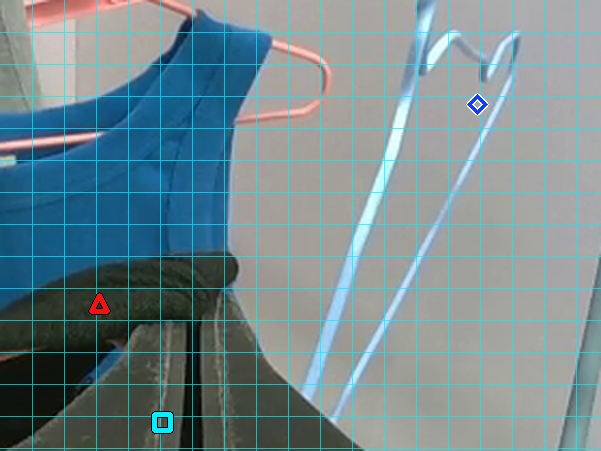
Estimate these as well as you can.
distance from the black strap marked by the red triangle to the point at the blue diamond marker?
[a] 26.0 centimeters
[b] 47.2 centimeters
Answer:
b
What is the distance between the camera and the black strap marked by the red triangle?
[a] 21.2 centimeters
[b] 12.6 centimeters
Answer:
b
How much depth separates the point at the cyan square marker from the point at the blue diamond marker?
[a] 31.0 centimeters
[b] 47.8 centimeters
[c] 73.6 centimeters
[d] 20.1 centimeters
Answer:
b
